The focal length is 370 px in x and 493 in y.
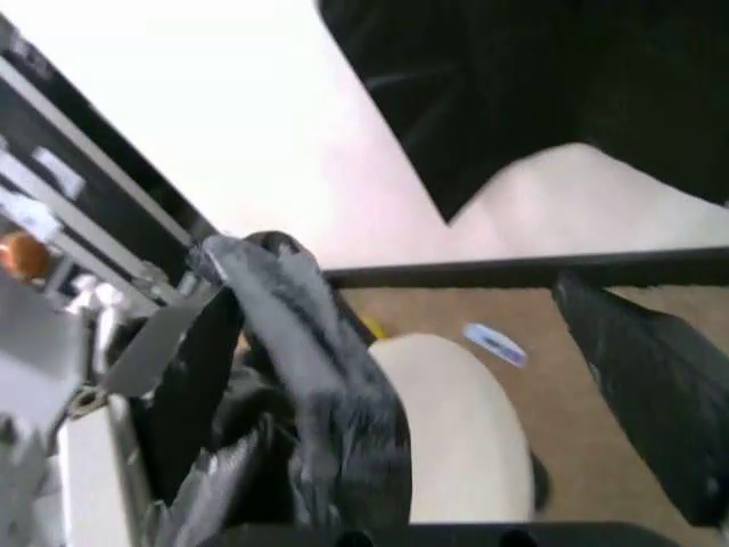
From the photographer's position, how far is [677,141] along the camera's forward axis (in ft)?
0.957

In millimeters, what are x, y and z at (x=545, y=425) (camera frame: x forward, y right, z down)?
(497, 252, 153)

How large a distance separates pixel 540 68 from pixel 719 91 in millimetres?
134

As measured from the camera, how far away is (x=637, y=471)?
42.2cm

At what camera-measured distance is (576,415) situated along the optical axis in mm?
480

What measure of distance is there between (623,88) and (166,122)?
0.689m

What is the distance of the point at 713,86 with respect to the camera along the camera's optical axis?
9.61 inches

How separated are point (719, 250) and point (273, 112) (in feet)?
1.914

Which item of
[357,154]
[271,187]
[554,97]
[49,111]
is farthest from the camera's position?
[49,111]

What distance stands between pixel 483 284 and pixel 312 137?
341 mm

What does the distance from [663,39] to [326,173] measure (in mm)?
439

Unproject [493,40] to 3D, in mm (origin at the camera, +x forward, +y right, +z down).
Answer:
(342, 125, -164)

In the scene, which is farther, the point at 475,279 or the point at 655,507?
the point at 475,279

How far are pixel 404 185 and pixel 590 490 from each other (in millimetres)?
380

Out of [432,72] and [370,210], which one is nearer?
[432,72]

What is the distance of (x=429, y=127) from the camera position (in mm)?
395

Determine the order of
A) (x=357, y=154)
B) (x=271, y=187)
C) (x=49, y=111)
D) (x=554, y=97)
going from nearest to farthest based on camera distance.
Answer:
(x=554, y=97), (x=357, y=154), (x=271, y=187), (x=49, y=111)

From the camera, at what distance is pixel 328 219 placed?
2.280 feet

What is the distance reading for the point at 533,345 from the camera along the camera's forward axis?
21.76 inches

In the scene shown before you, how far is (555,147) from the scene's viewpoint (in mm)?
412

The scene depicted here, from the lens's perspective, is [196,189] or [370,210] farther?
[196,189]

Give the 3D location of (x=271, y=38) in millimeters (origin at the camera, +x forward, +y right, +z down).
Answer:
(456, -109, -220)

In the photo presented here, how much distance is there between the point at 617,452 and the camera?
43.9 cm
